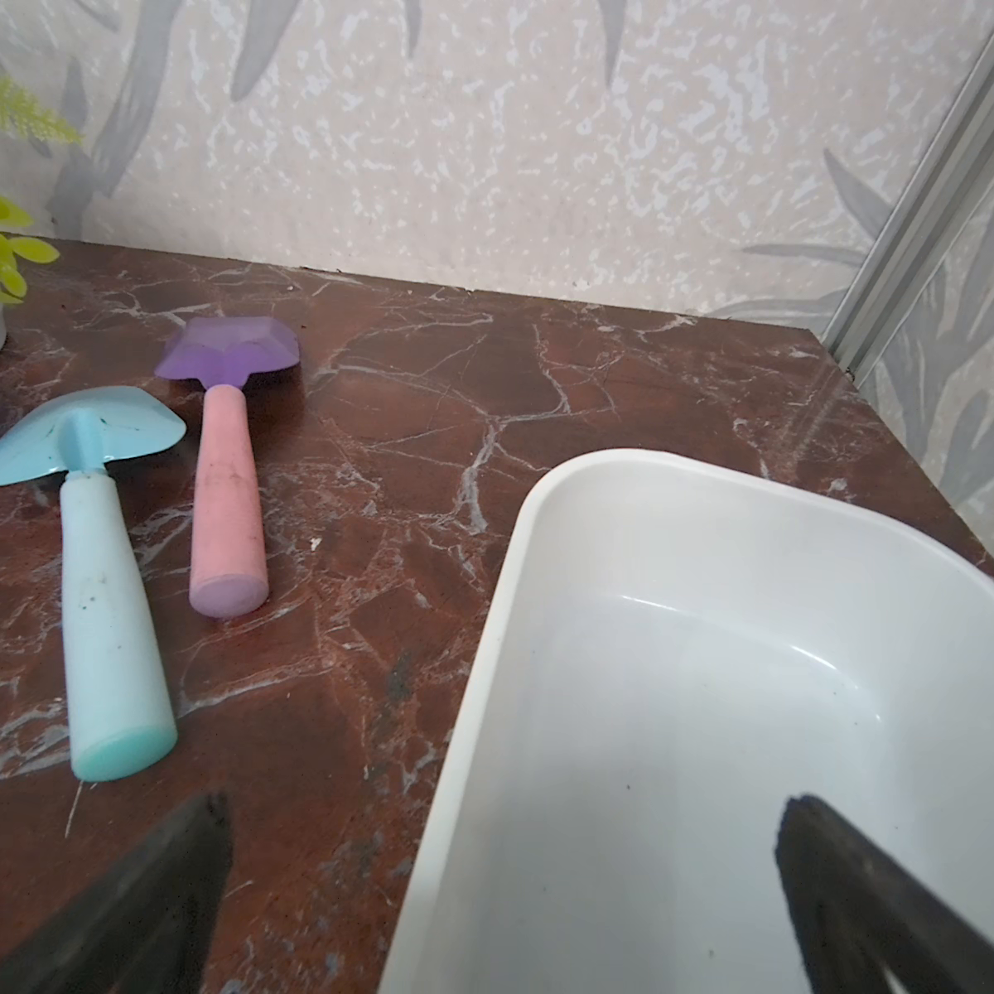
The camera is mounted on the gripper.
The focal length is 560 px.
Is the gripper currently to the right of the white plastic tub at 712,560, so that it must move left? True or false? false
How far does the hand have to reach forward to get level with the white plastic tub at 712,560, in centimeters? 12.0 cm
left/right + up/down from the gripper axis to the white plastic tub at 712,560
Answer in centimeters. 8.6 cm to the right, then 2.9 cm down
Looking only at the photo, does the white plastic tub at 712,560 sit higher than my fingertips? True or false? true
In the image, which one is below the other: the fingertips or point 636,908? point 636,908
